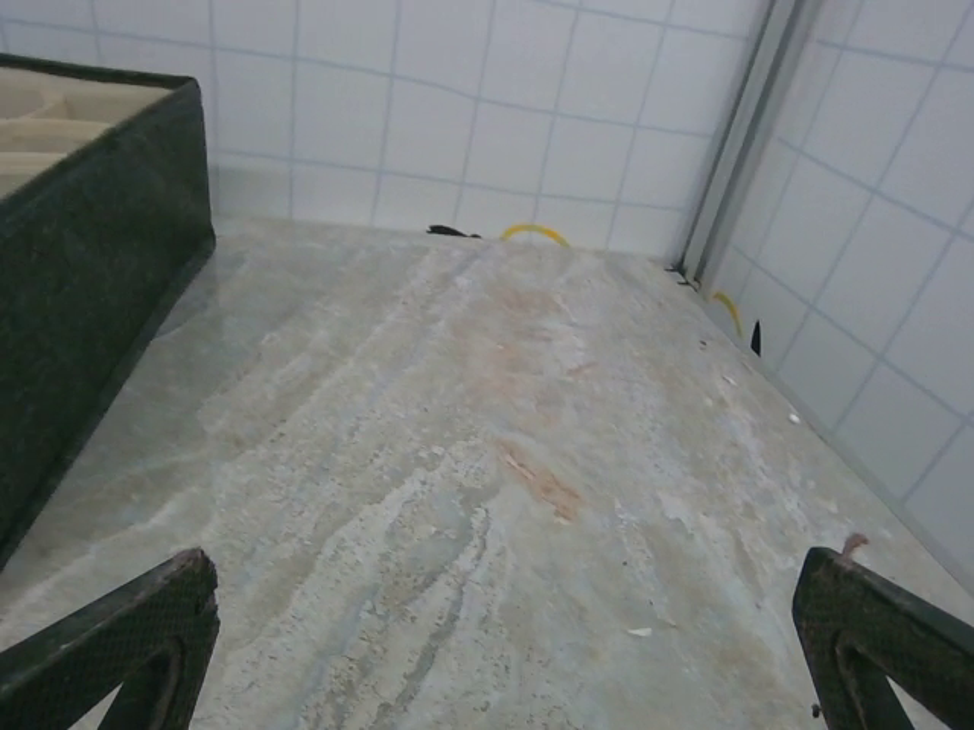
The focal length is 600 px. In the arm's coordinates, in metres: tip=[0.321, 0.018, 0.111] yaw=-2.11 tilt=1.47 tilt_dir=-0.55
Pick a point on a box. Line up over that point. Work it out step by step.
Box: at (92, 259)
Going straight down, the gripper lands: below the picture
Gap right in the picture ≈ -0.168 m
Gap up in the picture ≈ 0.168 m
Picture right, in the arm's axes = (cos(yaw), sin(yaw)) = (cos(-2.11), sin(-2.11)) = (-0.513, -0.858)
Picture up, in the arm's axes = (-sin(yaw), cos(yaw)) = (0.858, -0.513)
Move = gap right × picture right + gap up × picture up = -0.168 × (-0.513, -0.858) + 0.168 × (0.858, -0.513) = (0.230, 0.058) m
Target = tip + move = (0.321, 0.018) + (0.230, 0.058) = (0.551, 0.076) m
Distance to move = √(0.230² + 0.058²) = 0.237 m
Already lined up (within 0.02 m)? 0.237 ≥ 0.02, so no
